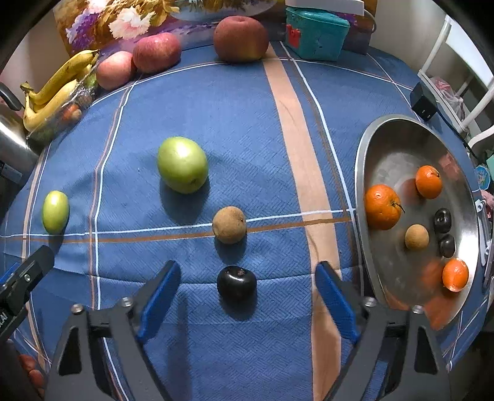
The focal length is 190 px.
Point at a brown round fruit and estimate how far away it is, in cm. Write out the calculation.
Location: (228, 221)
Edges: (229, 206), (229, 243)
Span in the image = 243 - 206 = 37 px
Physical span: about 2.6 cm
Depth = focal length * physical span / span in the image = 190 * 2.6 / 37 = 13.4 cm
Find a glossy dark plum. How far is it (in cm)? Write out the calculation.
Location: (235, 283)
Edges: (216, 283), (256, 283)
Span in the image = 256 - 216 = 40 px
Physical span: about 2.6 cm
Depth = focal length * physical span / span in the image = 190 * 2.6 / 40 = 12.3 cm
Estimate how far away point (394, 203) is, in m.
0.112
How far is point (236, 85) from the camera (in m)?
0.181
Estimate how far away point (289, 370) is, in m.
0.109
